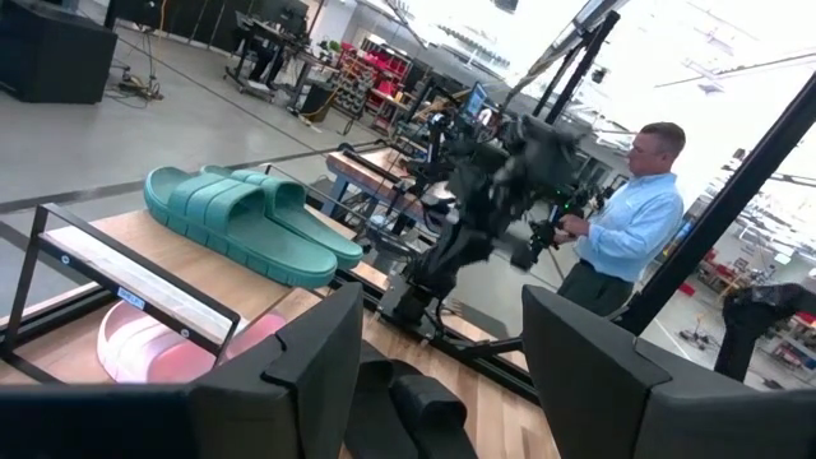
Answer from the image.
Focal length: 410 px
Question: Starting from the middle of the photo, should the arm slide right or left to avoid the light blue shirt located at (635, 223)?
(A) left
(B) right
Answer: A

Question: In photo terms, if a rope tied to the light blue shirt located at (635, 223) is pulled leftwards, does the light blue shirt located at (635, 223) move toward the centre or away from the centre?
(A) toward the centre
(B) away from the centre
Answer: A

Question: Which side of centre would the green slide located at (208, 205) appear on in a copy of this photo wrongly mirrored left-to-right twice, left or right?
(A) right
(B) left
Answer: B

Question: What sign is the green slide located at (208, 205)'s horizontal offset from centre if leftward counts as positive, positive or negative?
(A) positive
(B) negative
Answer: A

